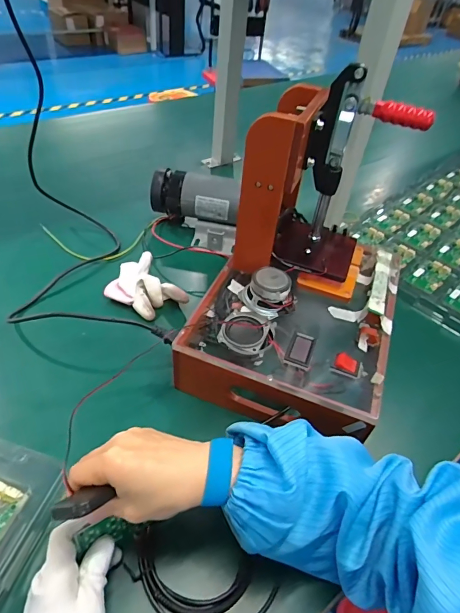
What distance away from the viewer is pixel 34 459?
404mm

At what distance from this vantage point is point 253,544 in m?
0.31

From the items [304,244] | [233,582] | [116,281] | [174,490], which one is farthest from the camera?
[116,281]

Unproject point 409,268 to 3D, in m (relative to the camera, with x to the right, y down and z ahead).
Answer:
(0.333, -0.070, 0.729)

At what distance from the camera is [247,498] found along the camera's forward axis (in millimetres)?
295

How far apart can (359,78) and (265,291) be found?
24.4cm

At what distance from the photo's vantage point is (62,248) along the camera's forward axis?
67.6cm

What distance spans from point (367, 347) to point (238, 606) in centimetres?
29.3

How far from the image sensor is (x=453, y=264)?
74.6 centimetres

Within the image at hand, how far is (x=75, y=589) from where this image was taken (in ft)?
1.00

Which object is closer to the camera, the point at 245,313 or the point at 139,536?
the point at 139,536

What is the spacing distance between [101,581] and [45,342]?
0.33m

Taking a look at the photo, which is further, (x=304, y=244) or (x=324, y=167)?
(x=304, y=244)

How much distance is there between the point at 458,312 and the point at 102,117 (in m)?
1.22

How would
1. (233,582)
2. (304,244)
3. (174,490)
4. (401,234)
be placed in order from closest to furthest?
(174,490), (233,582), (304,244), (401,234)

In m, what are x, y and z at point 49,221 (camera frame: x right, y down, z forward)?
(-0.334, -0.158, 0.726)

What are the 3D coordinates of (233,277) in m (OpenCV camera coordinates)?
(0.005, -0.041, 0.546)

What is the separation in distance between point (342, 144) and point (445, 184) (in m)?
0.67

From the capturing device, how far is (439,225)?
0.84 m

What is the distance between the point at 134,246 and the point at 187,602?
0.53m

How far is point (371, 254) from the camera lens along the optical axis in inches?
22.75

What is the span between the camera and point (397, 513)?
307 mm

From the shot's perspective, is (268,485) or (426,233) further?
(426,233)
